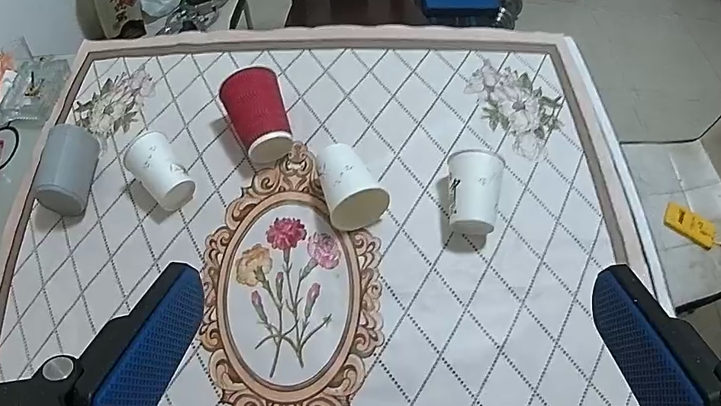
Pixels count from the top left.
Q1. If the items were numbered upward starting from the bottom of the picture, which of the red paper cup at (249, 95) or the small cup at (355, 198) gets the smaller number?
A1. The small cup.

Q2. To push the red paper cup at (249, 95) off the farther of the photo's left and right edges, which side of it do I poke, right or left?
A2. Left.

